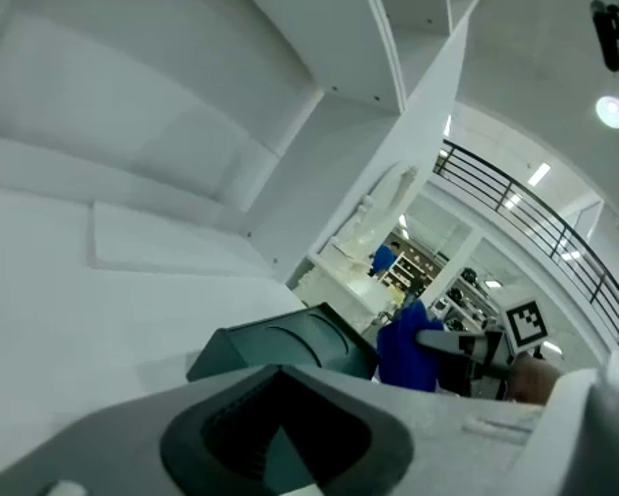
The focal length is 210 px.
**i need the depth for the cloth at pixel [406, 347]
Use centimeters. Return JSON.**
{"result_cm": 29}

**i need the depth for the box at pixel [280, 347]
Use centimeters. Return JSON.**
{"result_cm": 20}

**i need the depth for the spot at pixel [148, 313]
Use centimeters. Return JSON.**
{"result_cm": 19}

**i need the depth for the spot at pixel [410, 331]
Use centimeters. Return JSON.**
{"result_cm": 30}

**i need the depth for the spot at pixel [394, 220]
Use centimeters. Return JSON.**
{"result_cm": 177}

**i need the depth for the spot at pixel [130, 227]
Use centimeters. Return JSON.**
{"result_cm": 27}

